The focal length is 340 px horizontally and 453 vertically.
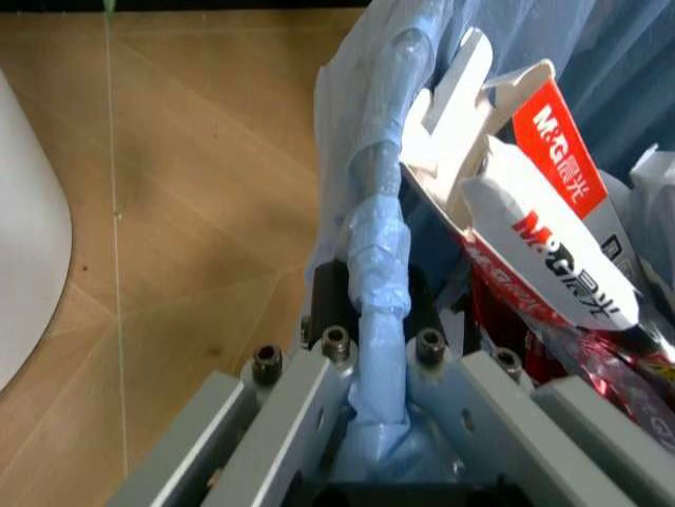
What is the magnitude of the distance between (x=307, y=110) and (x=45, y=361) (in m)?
0.45

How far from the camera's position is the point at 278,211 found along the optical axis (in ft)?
1.67

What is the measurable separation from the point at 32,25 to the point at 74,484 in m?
0.54

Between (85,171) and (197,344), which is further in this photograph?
(85,171)

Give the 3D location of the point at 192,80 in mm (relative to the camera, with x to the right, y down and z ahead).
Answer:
(-241, -221, 571)

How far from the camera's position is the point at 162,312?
0.41 metres

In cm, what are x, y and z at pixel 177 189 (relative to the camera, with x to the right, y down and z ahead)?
(-22.5, -7.1, 48.5)

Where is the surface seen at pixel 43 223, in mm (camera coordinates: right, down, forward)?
(-309, -25, 357)

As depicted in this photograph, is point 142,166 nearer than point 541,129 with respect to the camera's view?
No

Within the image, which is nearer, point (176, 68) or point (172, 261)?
point (172, 261)

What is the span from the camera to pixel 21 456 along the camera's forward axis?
33.3cm

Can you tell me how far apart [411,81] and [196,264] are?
41.2 cm

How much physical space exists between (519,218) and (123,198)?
0.51m

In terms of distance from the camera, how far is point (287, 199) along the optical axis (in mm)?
521

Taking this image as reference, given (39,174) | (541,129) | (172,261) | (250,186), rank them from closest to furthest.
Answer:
1. (541,129)
2. (39,174)
3. (172,261)
4. (250,186)

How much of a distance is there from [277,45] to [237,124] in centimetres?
17.7

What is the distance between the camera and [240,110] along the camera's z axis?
1.868 ft

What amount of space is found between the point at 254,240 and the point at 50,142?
0.990 feet

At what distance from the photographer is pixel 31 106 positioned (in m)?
0.48

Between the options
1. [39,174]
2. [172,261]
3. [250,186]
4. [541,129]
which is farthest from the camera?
[250,186]

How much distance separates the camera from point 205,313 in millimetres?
427

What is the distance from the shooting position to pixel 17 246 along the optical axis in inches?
12.56

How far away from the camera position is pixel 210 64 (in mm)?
593
